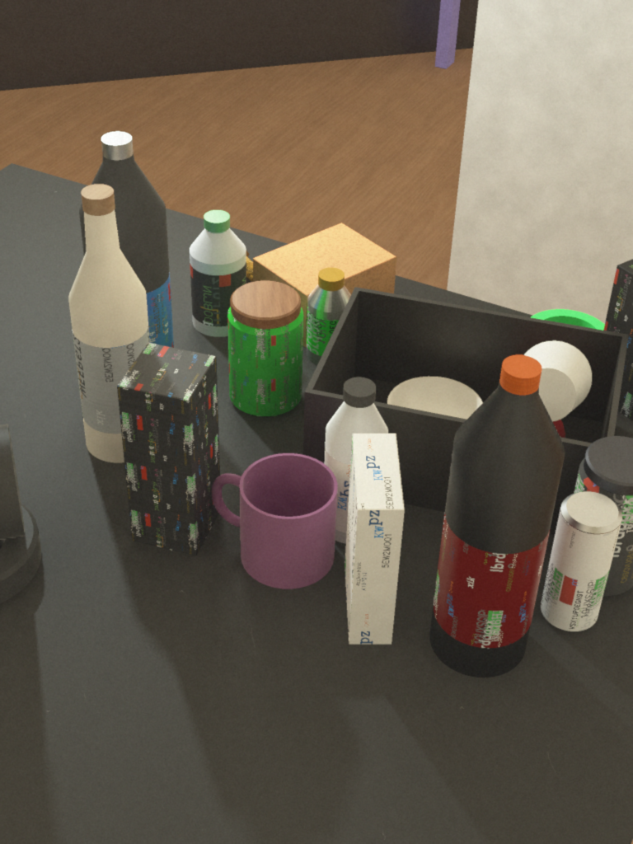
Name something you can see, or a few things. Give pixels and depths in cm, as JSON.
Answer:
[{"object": "cup", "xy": [561, 377], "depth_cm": 118.7}, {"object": "box", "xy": [373, 537], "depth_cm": 102.9}]

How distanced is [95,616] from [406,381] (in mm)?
437

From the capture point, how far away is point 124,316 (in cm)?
119.0

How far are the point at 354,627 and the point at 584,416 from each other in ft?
1.399

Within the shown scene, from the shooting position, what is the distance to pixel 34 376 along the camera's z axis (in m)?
1.415

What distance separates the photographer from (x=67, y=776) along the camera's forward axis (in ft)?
3.274

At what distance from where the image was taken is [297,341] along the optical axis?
4.324 feet

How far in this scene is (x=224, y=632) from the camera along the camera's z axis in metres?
1.122

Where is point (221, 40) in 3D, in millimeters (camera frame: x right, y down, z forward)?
(-334, -1339, 4302)

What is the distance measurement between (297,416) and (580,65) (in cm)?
125.3

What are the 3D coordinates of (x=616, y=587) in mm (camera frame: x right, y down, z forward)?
(282, 156, 1155)

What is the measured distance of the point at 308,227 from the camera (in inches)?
139.07

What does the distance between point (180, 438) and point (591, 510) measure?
0.369 metres

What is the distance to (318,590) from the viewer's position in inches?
45.87

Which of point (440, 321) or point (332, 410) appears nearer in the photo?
point (332, 410)

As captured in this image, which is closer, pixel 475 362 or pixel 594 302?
pixel 475 362

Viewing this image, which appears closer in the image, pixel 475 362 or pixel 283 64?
pixel 475 362

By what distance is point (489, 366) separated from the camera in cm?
136.6
